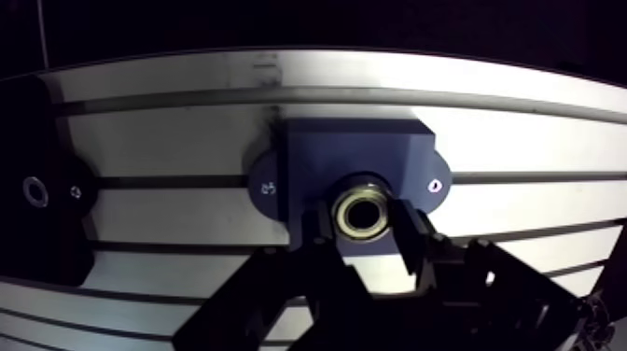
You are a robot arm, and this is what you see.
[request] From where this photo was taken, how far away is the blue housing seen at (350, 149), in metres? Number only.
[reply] 0.171
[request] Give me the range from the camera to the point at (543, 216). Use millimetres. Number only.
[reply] 228
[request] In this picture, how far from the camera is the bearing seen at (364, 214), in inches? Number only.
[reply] 7.0
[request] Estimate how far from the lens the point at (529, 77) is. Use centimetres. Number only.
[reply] 18.1
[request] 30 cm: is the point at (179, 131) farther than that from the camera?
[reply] No
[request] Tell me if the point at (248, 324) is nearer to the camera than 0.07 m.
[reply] No
